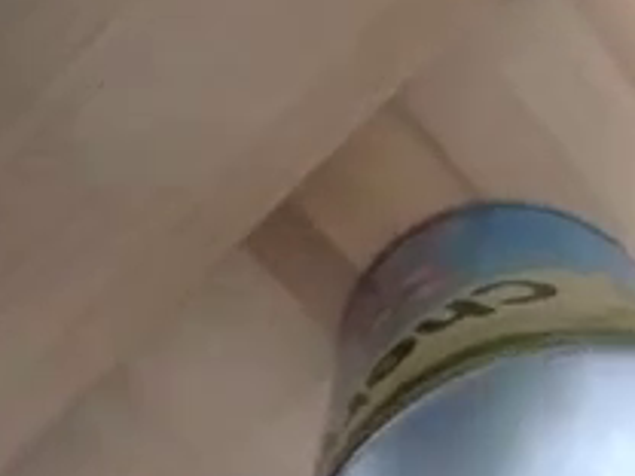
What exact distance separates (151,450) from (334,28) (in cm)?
10.3

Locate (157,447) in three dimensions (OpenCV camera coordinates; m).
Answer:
(-0.031, 0.043, 0.209)

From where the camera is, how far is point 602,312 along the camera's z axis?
0.113 meters

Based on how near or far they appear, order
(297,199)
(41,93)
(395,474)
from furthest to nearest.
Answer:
(297,199), (41,93), (395,474)

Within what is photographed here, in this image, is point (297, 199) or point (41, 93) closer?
point (41, 93)

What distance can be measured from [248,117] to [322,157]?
1.1cm

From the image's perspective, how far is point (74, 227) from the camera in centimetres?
15.4

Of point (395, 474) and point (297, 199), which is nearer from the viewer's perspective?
point (395, 474)

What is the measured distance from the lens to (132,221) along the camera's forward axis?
15.3 cm

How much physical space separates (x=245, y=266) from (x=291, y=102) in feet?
0.197

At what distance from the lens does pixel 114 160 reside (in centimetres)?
15.1

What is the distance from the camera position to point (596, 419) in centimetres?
10.0

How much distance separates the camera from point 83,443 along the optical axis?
0.688 feet

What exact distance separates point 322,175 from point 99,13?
0.060m

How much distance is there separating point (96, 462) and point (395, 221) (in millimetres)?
78

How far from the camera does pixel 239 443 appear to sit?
0.679 feet

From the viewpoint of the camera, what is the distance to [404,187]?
0.196 metres

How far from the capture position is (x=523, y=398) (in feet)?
0.329

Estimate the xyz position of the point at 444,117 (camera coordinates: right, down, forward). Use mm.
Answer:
(25, -23, 193)

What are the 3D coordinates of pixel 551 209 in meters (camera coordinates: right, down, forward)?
(0.046, -0.006, 0.193)

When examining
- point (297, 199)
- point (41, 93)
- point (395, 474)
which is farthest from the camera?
point (297, 199)
